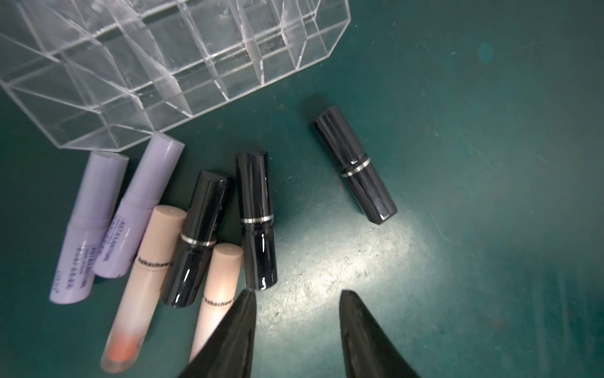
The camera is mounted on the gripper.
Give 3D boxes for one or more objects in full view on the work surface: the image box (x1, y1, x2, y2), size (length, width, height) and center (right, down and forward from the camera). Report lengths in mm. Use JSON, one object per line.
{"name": "black lipstick tube", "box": [313, 106, 397, 224], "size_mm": [72, 19, 20], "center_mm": [32, -14, 136]}

